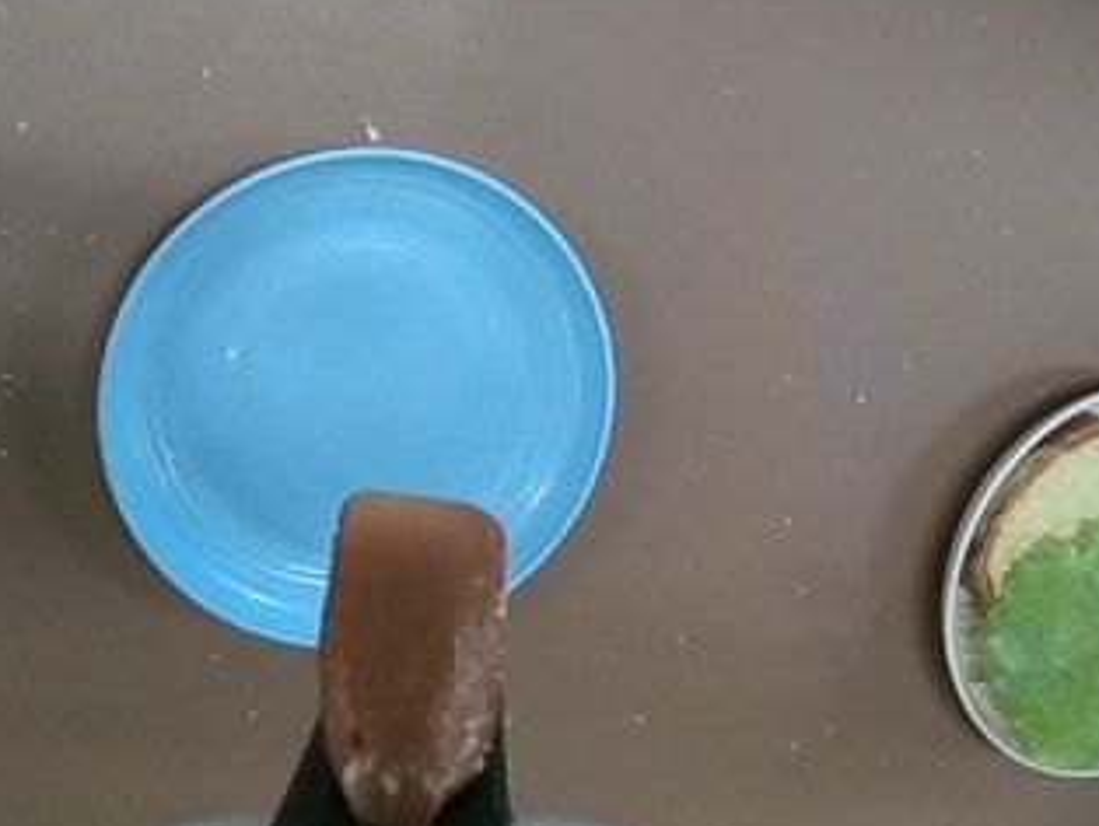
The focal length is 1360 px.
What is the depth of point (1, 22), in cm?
48.4
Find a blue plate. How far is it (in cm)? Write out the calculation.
Pixel: (369, 320)
Edge pixels: (107, 458), (604, 312)
Size in the image = sqrt((604 - 107)^2 + (458 - 312)^2) = 518 px
Actual size ≈ 19.8 cm
Distance from the camera = focal length * actual size / size in the image = 1360 * 19.8 / 518 = 52.0 cm
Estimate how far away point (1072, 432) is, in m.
0.627
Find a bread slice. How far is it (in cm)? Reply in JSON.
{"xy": [1086, 470], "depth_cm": 63.8}
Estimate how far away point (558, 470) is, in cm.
55.2
